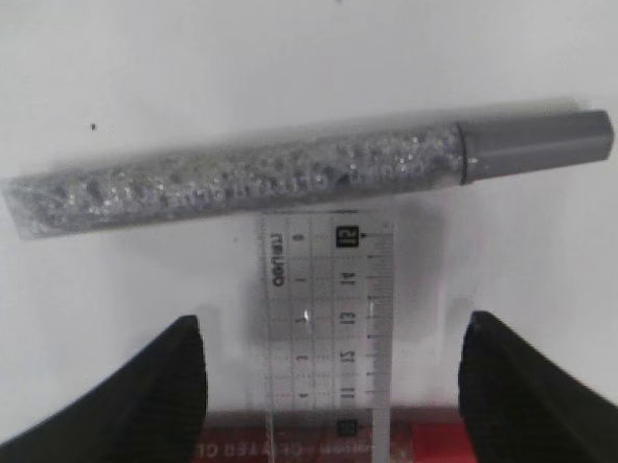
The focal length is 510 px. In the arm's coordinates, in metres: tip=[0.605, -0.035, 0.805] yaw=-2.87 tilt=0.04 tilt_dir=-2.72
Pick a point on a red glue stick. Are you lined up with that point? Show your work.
Red glue stick: pixel (314, 454)
Spot straight below the gripper: (331, 328)
Error right in the image ≈ -0.004 m
Error up in the image ≈ -0.035 m
Image right, in the arm's axes = (cos(yaw), sin(yaw)) = (cos(-2.87), sin(-2.87)) = (-0.963, -0.268)
Image up, in the arm's axes = (-sin(yaw), cos(yaw)) = (0.268, -0.963)
Move = error right × image right + error up × image up = -0.004 × (-0.963, -0.268) + (-0.035) × (0.268, -0.963) = (-0.006, 0.035) m
New position = tip + move = (0.605, -0.035) + (-0.006, 0.035) = (0.599, 0.000) m
Distance to move = √((-0.006)² + 0.035²) = 0.036 m
Lined up (within 0.02 m)? 0.036 ≥ 0.02, so no
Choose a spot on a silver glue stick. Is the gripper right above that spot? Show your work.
Silver glue stick: pixel (261, 178)
Spot straight below the gripper: (331, 328)
Error right in the image ≈ -0.015 m
Error up in the image ≈ 0.037 m
Image right, in the arm's axes = (cos(yaw), sin(yaw)) = (cos(-2.87), sin(-2.87)) = (-0.963, -0.268)
Image up, in the arm's axes = (-sin(yaw), cos(yaw)) = (0.268, -0.963)
Move = error right × image right + error up × image up = -0.015 × (-0.963, -0.268) + 0.037 × (0.268, -0.963) = (0.024, -0.032) m
New position = tip + move = (0.605, -0.035) + (0.024, -0.032) = (0.629, -0.067) m
Distance to move = √(0.024² + (-0.032)²) = 0.040 m
Lined up (within 0.02 m)? 0.040 ≥ 0.02, so no
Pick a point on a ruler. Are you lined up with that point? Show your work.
Ruler: pixel (328, 304)
Spot straight below the gripper: (331, 328)
Error right in the image ≈ 0.000 m
Error up in the image ≈ 0.008 m
Image right, in the arm's axes = (cos(yaw), sin(yaw)) = (cos(-2.87), sin(-2.87)) = (-0.963, -0.268)
Image up, in the arm's axes = (-sin(yaw), cos(yaw)) = (0.268, -0.963)
Move = error right × image right + error up × image up = 0.000 × (-0.963, -0.268) + 0.008 × (0.268, -0.963) = (0.002, -0.008) m
New position = tip + move = (0.605, -0.035) + (0.002, -0.008) = (0.607, -0.043) m
Distance to move = √(0.002² + (-0.008)²) = 0.008 m
Lined up (within 0.02 m)? 0.008 < 0.02, so yes
